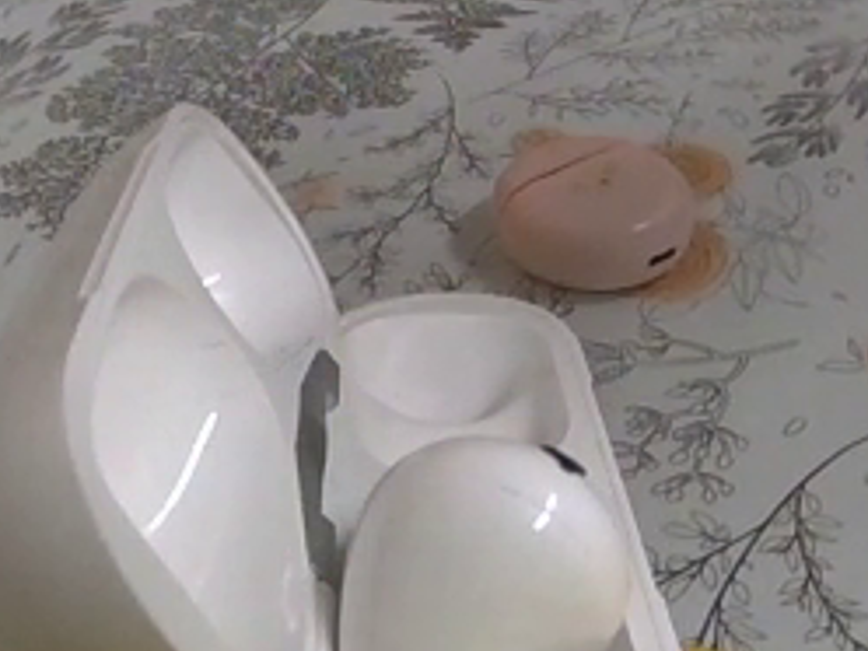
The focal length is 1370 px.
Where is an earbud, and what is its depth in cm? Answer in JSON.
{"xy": [488, 568], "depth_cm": 6.7}
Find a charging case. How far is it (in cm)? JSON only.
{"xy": [145, 519], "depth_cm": 6.2}
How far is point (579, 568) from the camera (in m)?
0.07
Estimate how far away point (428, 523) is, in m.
0.07
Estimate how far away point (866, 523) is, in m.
0.27
